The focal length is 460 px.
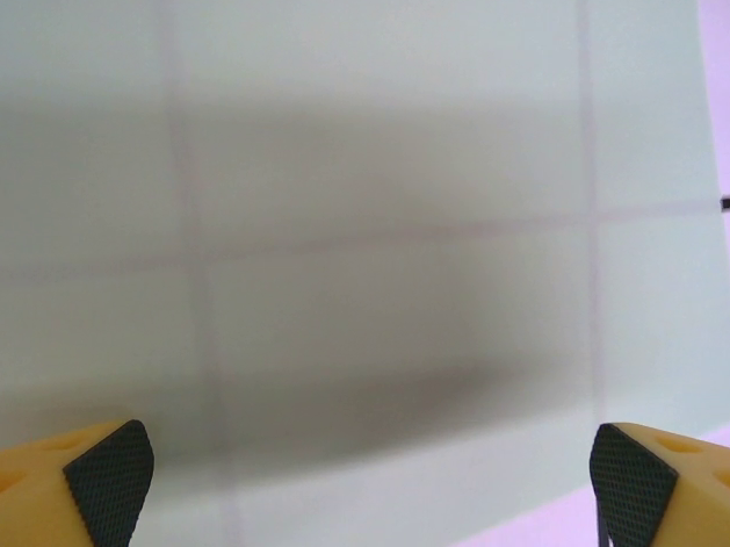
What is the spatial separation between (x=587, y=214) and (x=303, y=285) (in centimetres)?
7.7

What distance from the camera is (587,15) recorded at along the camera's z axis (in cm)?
11.6

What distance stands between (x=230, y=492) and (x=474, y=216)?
86mm

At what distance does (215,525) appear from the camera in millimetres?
103

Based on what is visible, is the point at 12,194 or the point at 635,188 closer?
the point at 12,194

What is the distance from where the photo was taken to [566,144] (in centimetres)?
11.7

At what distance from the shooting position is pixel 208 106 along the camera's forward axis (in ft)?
0.31

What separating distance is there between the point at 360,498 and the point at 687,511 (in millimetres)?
68

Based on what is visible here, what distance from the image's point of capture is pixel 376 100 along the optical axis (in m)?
0.10

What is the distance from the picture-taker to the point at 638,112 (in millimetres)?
122

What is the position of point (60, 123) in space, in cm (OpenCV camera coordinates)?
(-5.9, -2.9, 8.9)

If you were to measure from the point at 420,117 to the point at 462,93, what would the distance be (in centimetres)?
1.2

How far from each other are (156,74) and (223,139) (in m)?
0.02

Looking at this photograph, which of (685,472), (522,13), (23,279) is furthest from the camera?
(522,13)

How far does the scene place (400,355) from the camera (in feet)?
0.36

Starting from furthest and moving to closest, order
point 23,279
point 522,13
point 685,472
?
1. point 522,13
2. point 23,279
3. point 685,472

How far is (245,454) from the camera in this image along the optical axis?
0.338 feet

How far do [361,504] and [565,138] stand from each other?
0.344 ft

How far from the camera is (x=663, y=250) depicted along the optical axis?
12.7 cm

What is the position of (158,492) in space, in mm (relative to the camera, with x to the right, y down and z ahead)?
(-45, 48, 99)

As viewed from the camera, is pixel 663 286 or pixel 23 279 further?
pixel 663 286

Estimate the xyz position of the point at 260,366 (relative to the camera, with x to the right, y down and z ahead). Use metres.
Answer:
(-0.023, 0.021, 0.102)
